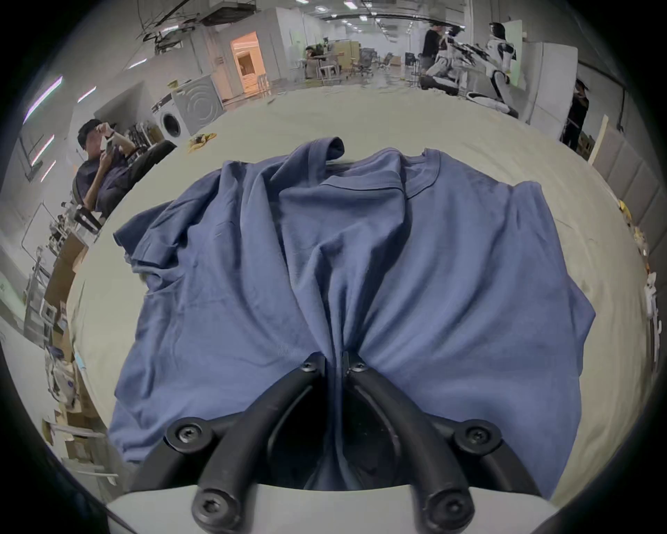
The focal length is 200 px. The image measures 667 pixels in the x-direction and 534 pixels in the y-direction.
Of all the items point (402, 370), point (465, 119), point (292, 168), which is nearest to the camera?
point (402, 370)

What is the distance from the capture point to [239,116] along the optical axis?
49.6cm

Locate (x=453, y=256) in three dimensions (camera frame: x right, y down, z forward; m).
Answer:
(0.087, -0.009, 0.127)

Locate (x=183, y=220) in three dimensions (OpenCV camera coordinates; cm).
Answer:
(-16.3, -5.1, 17.1)

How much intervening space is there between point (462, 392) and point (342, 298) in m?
0.097

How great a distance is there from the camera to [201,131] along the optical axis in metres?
0.518

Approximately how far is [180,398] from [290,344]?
0.108 metres

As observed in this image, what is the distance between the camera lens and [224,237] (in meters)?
0.149

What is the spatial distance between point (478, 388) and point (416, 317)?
64 mm

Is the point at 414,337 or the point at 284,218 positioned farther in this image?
the point at 284,218

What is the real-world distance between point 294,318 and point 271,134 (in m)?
0.362

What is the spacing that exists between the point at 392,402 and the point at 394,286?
0.078 meters

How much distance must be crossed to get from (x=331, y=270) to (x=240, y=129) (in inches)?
19.48

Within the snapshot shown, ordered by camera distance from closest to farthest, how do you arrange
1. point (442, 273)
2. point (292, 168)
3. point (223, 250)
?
point (442, 273)
point (223, 250)
point (292, 168)

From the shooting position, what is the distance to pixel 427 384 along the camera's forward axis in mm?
95

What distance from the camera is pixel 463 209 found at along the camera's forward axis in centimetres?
14.1

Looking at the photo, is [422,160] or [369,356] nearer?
[369,356]

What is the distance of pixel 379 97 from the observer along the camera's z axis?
0.426 metres

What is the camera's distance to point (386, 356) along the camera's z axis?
107 millimetres

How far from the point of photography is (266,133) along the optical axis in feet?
1.063

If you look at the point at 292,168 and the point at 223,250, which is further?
the point at 292,168

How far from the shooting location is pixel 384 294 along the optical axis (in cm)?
12.4

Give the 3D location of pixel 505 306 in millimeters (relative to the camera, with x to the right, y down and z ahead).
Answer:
(122, 27, 103)
